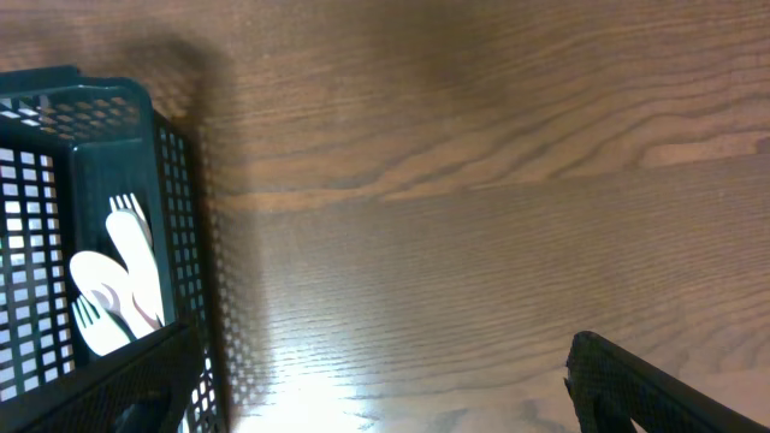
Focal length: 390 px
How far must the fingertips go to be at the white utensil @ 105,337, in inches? 11.4
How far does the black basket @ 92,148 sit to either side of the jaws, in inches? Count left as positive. +9.4
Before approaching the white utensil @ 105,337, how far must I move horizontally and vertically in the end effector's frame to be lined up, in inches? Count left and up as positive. [+8.2, -5.2]
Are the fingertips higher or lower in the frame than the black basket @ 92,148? lower
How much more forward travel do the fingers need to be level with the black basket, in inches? 9.4
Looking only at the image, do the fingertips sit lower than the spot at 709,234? yes
